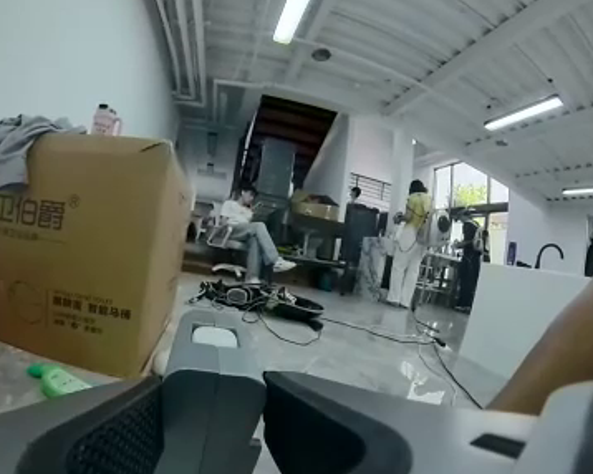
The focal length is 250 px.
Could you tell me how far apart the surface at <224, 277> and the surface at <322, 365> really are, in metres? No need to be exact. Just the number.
1.91
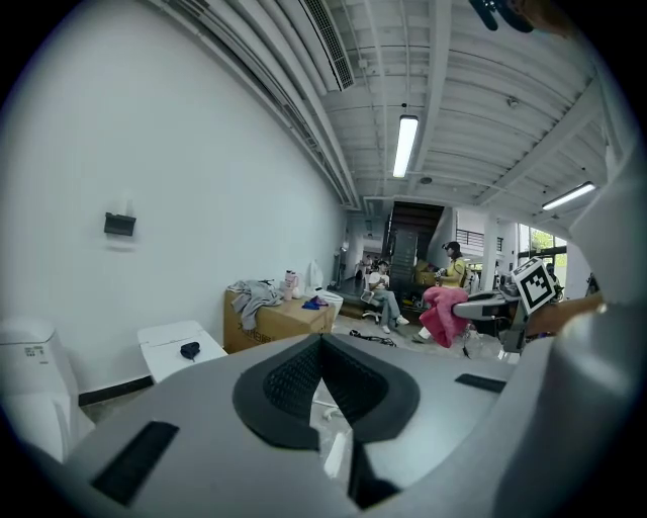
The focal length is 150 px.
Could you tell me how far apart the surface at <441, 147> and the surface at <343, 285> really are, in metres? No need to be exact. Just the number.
3.74
